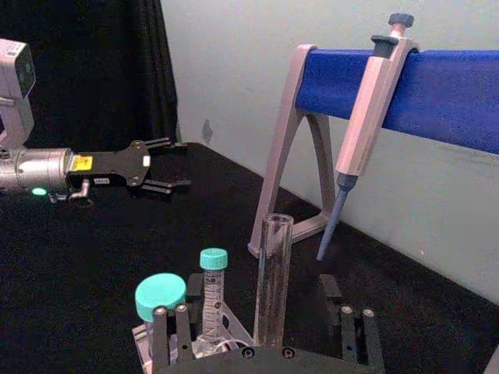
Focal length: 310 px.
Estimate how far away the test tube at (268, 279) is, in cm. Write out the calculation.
Actual size ≈ 1.8 cm
Edges: (257, 279), (288, 281)
Size in the image = sqrt((288 - 257)^2 + (281 - 279)^2) = 31 px
Depth = focal length * actual size / size in the image = 310 * 1.8 / 31 = 18.0 cm
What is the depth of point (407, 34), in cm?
35.7
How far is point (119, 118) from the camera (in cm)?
96.5
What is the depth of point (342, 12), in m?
0.420
